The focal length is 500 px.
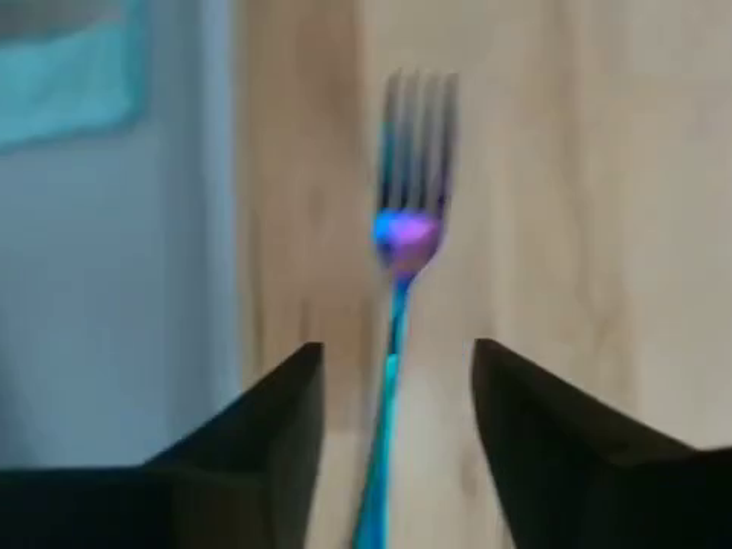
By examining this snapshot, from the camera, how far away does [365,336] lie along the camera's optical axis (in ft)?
0.59

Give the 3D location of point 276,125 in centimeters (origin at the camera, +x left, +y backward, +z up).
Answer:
(3.4, -18.6, 5.6)

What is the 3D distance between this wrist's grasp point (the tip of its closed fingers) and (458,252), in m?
0.07

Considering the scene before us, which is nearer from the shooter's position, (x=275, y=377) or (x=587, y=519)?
(x=587, y=519)

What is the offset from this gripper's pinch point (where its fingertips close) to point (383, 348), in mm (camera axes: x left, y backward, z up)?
(1, -69, -8)

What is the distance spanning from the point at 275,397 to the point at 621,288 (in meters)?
0.14

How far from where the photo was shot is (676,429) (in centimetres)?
16.3

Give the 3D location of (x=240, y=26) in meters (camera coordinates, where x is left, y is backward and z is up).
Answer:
(0.046, -0.178, 0.091)

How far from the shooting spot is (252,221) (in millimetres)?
186

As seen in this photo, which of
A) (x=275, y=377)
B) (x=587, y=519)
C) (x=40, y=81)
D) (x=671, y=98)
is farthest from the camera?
(x=40, y=81)

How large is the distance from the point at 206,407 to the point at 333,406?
4.8 cm

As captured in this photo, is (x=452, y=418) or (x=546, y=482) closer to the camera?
(x=546, y=482)

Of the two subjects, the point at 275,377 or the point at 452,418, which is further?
the point at 452,418

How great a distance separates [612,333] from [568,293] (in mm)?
19

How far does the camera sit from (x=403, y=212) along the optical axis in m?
0.18

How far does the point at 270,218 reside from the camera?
18.6 cm

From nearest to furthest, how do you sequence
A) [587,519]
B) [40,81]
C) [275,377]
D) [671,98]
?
[587,519]
[275,377]
[671,98]
[40,81]

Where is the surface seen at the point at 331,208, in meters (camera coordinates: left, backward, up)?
(0.013, -0.182, 0.024)

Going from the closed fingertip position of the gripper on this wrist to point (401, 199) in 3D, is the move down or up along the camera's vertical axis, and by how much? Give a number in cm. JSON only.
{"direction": "up", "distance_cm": 4.6}

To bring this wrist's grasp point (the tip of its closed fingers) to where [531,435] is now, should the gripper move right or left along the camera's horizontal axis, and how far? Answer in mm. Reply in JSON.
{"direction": "right", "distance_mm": 18}

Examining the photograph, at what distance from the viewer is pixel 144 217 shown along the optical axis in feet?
0.62

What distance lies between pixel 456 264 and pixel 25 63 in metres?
0.19

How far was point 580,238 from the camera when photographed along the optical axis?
169 millimetres

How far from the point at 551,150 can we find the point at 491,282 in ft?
0.16

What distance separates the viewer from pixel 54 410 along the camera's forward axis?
0.20 m

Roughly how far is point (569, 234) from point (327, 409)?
10.5 cm

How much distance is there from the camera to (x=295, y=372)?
0.278ft
